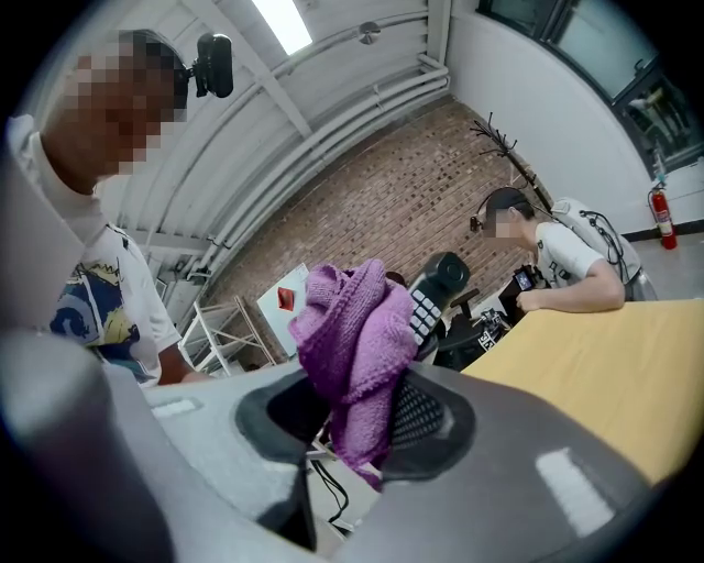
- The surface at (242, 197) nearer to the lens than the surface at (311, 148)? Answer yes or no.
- No.
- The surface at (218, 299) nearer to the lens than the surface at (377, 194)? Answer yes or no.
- No.
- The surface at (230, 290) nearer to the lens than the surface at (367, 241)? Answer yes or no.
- No.
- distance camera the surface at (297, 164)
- 1.47 m.
